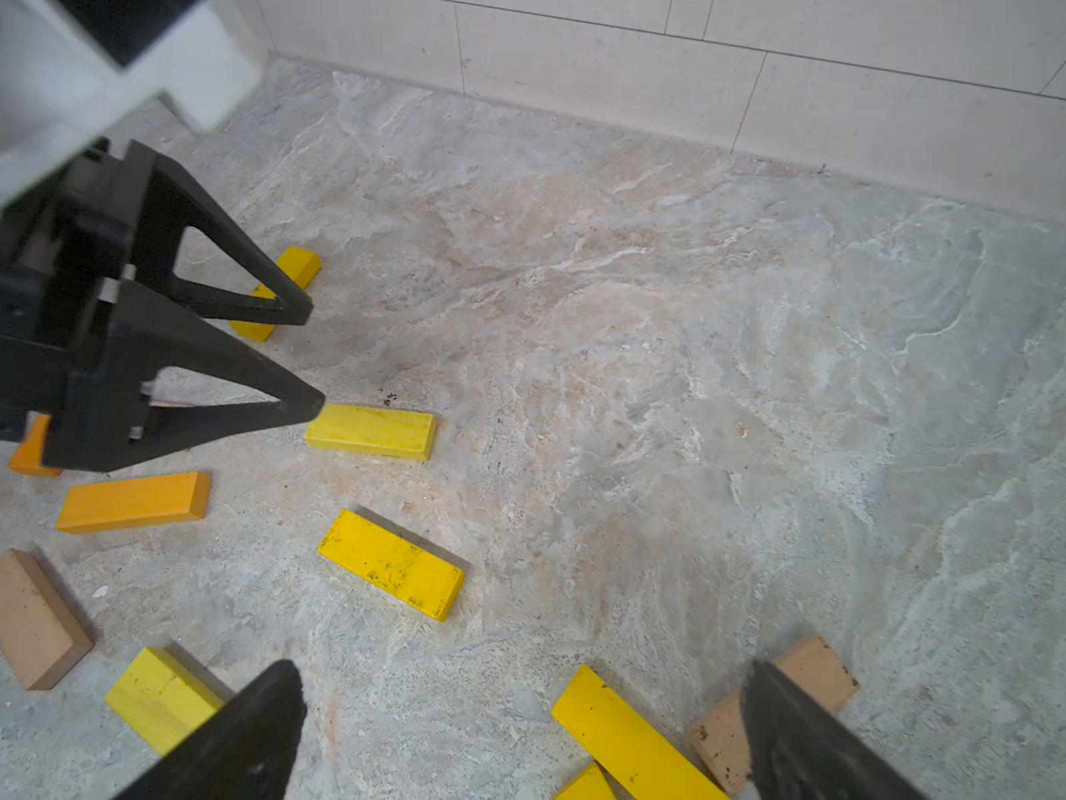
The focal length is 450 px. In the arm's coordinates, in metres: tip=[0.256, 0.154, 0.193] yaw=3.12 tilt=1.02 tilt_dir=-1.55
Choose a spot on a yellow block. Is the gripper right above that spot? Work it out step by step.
Yellow block: pixel (420, 578)
Where the gripper would land: (533, 707)
Error right in the picture ≈ -0.068 m
Error up in the picture ≈ 0.063 m
Picture right, in the arm's axes = (cos(yaw), sin(yaw)) = (cos(3.12), sin(3.12)) = (-1.000, 0.022)
Picture up, in the arm's axes = (-sin(yaw), cos(yaw)) = (-0.022, -1.000)
Move = error right × picture right + error up × picture up = -0.068 × (-1.000, 0.022) + 0.063 × (-0.022, -1.000) = (0.067, -0.064) m
New position = tip + move = (0.256, 0.154) + (0.067, -0.064) = (0.323, 0.090) m
Length of the move = √(0.067² + (-0.064)²) = 0.093 m
Lined up (within 0.02 m)? 0.093 ≥ 0.02, so no
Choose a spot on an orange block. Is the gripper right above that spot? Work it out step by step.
Orange block: pixel (171, 498)
Where the gripper would land: (533, 707)
Error right in the picture ≈ -0.249 m
Error up in the picture ≈ 0.114 m
Picture right, in the arm's axes = (cos(yaw), sin(yaw)) = (cos(3.12), sin(3.12)) = (-1.000, 0.022)
Picture up, in the arm's axes = (-sin(yaw), cos(yaw)) = (-0.022, -1.000)
Move = error right × picture right + error up × picture up = -0.249 × (-1.000, 0.022) + 0.114 × (-0.022, -1.000) = (0.246, -0.119) m
New position = tip + move = (0.256, 0.154) + (0.246, -0.119) = (0.502, 0.035) m
Length of the move = √(0.246² + (-0.119)²) = 0.273 m
Lined up (within 0.02 m)? 0.273 ≥ 0.02, so no
